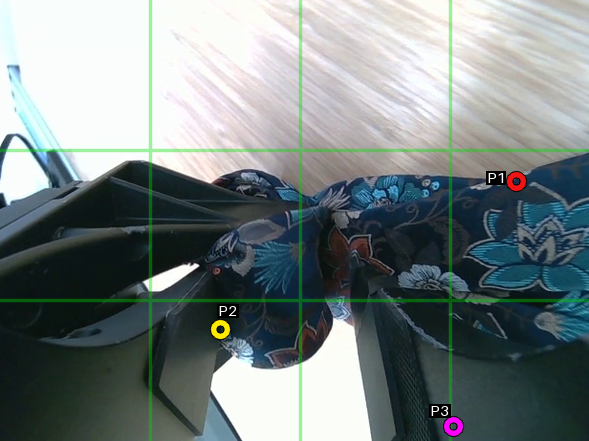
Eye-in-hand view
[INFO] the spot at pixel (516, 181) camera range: 9.7 cm
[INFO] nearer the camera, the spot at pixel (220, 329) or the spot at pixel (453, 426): the spot at pixel (453, 426)
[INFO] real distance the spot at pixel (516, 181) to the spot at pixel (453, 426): 6.5 cm
